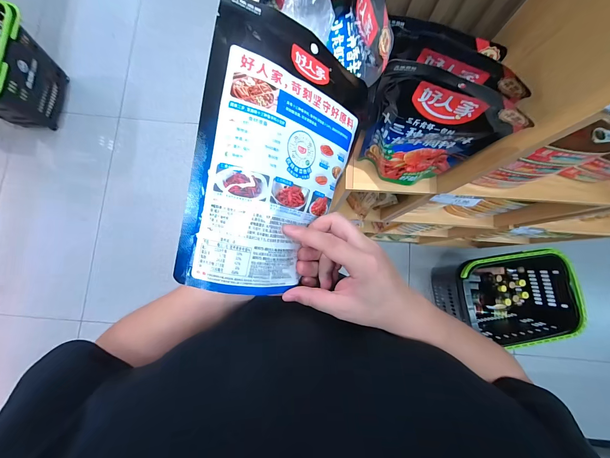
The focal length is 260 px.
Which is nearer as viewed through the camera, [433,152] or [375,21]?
[375,21]

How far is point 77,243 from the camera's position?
181.1 centimetres

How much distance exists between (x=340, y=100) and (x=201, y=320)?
293 mm

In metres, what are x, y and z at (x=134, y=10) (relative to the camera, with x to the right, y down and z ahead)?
(-1.225, -1.565, 1.892)

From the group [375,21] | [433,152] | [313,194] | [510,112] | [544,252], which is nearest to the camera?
[313,194]

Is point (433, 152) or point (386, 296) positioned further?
point (433, 152)

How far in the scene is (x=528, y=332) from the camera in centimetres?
123.1

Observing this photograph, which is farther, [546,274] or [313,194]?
[546,274]

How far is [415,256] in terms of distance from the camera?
5.320ft

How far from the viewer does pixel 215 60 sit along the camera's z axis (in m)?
0.212

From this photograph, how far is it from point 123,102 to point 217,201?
209.6 centimetres

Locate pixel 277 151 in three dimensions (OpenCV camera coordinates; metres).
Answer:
(-0.024, -0.070, 0.236)

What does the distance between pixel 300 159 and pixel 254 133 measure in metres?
0.050

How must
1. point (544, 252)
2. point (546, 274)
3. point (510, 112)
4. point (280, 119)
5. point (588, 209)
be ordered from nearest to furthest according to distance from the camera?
point (280, 119) → point (510, 112) → point (588, 209) → point (544, 252) → point (546, 274)

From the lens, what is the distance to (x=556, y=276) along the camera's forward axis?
4.052ft

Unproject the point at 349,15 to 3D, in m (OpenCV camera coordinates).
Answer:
(0.074, -0.356, 0.439)

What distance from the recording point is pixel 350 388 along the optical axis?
1.142ft

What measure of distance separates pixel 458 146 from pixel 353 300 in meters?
0.328

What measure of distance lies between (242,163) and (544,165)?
1.583 ft

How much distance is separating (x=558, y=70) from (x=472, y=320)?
1052 mm

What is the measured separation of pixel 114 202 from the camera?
167.9cm

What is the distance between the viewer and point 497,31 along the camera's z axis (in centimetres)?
39.0

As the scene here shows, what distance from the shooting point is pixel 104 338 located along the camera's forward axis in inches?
12.22
